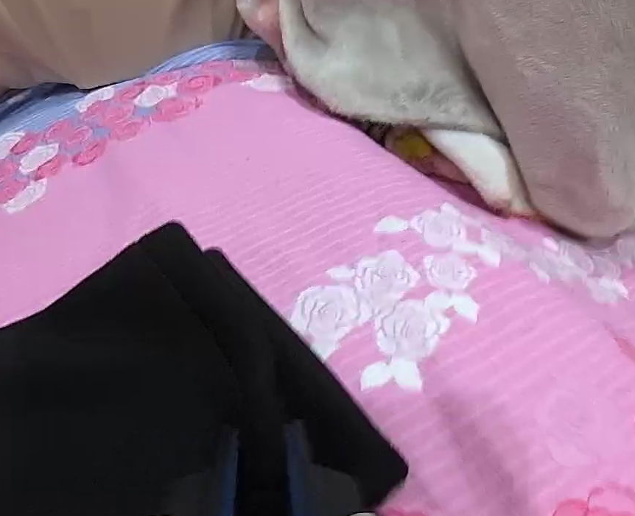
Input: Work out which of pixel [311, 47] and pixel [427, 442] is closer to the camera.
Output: Pretty sure it's pixel [427, 442].
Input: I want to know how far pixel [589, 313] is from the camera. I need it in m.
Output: About 0.167 m.
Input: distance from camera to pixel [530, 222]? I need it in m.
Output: It's about 0.264 m away.
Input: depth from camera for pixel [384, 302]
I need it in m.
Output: 0.170 m or so.
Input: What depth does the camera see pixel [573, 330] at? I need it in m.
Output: Depth: 0.152 m.
